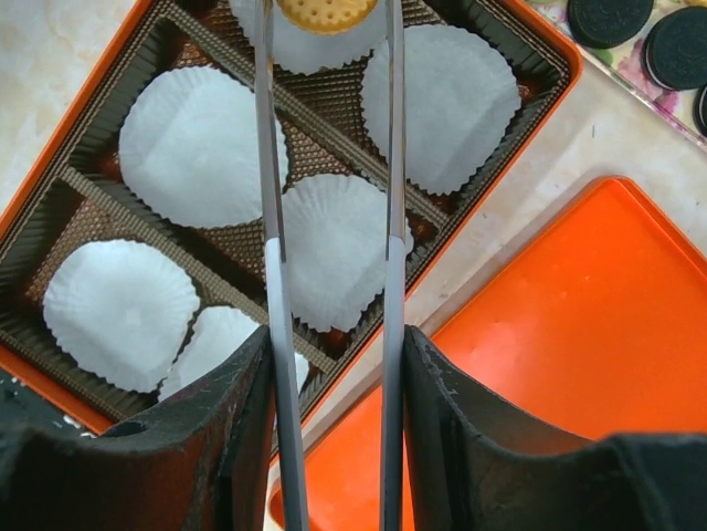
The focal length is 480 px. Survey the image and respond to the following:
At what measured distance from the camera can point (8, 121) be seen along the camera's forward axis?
0.296 m

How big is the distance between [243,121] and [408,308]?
6.11 inches

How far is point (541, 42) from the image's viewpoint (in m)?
0.245

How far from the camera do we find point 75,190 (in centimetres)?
27.7

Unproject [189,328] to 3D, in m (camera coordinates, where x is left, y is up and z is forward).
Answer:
(0.105, -0.040, 0.307)

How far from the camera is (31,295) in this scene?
0.297 metres

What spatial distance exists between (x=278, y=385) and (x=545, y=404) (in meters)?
0.261

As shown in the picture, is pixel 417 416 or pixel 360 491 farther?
pixel 360 491

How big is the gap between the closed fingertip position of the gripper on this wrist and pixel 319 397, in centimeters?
13.5

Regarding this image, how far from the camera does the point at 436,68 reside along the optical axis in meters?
0.282

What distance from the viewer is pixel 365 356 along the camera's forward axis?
0.317 m

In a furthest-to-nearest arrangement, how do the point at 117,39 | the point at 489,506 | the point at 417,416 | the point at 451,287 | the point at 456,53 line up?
the point at 451,287 → the point at 456,53 → the point at 117,39 → the point at 417,416 → the point at 489,506

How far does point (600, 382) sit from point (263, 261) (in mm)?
237

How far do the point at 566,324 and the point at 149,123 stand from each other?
290mm

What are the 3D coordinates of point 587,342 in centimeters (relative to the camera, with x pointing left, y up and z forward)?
(-15.5, -5.1, 31.5)

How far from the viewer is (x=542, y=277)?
308 millimetres

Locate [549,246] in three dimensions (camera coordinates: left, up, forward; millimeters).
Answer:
(-126, 12, 305)

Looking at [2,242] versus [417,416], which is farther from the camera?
[2,242]

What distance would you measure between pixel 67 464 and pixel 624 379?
1.162 ft

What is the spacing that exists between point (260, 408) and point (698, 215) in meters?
0.324

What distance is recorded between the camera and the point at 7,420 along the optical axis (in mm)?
320

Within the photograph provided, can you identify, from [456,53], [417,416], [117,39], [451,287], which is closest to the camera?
[417,416]

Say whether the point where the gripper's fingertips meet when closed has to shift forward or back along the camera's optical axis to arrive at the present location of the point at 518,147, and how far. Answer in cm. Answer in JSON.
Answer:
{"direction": "forward", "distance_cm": 9.4}

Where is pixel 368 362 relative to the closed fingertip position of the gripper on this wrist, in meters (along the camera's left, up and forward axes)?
(-0.013, -0.043, 0.169)

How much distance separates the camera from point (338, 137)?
0.254m

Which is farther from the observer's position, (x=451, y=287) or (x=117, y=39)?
(x=451, y=287)

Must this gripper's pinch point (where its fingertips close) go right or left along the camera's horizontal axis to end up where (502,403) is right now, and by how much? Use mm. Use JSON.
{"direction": "right", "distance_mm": 31}
